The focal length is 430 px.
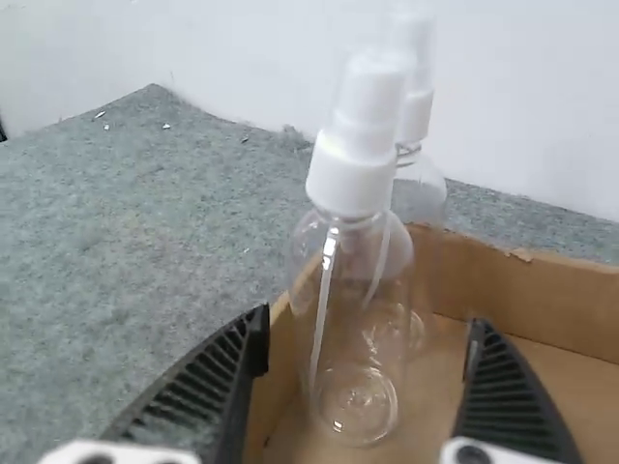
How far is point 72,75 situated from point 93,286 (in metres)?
0.508

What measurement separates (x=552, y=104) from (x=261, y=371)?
0.249 metres

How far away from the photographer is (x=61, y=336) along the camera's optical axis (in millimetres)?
229

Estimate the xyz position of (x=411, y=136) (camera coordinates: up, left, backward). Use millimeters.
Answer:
(32, -30, -145)

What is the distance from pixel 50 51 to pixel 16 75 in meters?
0.194

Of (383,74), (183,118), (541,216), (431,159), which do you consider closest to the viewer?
(383,74)

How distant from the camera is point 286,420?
0.596 ft

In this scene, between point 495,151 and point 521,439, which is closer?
point 521,439

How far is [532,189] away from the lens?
304mm

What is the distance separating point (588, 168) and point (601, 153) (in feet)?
0.039

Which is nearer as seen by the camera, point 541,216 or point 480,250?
point 480,250

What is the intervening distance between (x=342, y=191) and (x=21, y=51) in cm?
82.2

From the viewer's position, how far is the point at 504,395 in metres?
0.089

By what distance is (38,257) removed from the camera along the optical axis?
0.939ft

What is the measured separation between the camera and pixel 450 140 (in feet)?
1.059

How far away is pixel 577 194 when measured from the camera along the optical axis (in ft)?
0.941

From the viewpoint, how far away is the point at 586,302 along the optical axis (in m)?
0.182

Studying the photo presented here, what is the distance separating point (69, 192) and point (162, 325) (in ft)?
0.618

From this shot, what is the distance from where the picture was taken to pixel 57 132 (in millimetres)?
454

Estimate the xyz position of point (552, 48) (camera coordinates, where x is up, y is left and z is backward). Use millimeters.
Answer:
(107, -136, -255)

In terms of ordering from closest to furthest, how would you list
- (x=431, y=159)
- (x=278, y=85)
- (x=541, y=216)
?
(x=541, y=216) < (x=431, y=159) < (x=278, y=85)

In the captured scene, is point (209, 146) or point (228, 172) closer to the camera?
point (228, 172)

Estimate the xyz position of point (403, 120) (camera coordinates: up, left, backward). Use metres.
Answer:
(0.036, -0.027, -0.140)
